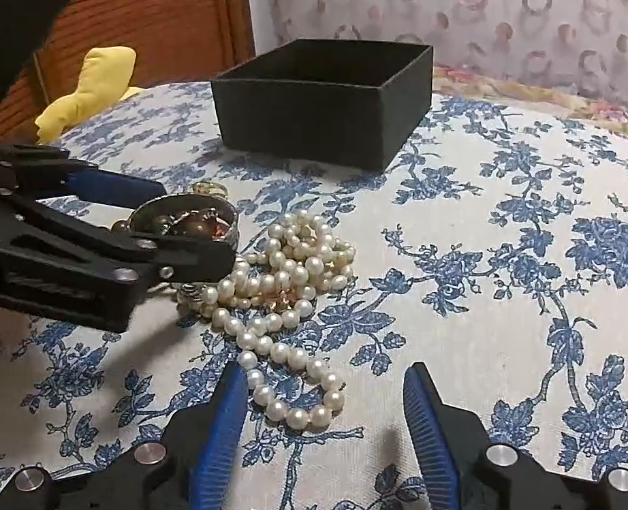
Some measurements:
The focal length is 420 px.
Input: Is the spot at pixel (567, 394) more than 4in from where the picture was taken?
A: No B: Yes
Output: B: Yes
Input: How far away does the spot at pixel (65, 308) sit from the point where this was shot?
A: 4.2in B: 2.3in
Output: A: 4.2in
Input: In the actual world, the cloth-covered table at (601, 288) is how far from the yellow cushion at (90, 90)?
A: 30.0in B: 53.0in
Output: A: 30.0in
